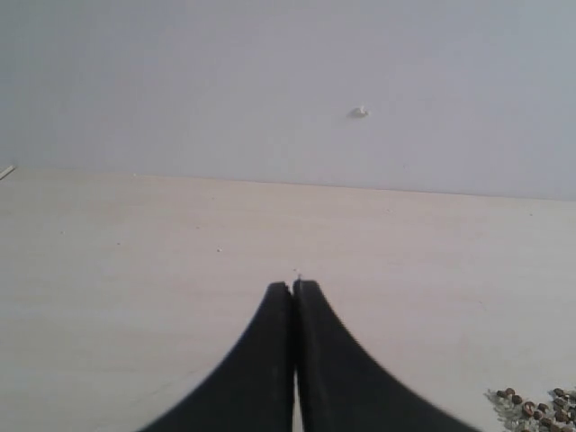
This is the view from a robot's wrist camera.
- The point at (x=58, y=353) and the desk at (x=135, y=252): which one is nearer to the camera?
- The point at (x=58, y=353)
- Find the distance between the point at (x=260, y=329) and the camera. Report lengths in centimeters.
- 9.0 centimeters
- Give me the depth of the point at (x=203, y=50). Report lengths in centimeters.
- 59.9 centimeters
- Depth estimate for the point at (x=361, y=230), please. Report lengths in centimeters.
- 58.8 centimeters
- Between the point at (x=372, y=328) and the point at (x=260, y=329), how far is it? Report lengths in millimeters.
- 361 millimeters
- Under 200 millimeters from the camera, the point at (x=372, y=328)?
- No
